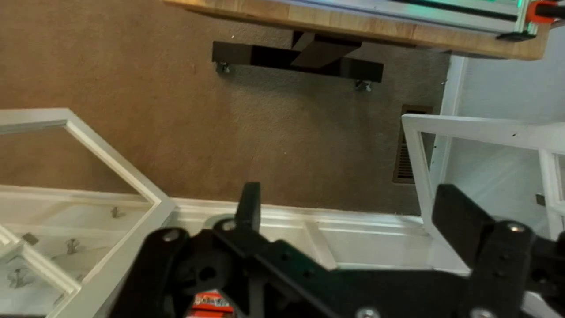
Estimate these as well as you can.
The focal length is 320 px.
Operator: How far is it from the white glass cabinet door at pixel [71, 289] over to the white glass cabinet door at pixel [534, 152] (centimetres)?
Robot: 107.1cm
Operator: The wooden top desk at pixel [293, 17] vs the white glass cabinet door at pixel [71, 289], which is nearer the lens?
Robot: The wooden top desk
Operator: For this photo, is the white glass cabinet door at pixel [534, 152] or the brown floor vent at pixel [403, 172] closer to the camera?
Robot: The white glass cabinet door
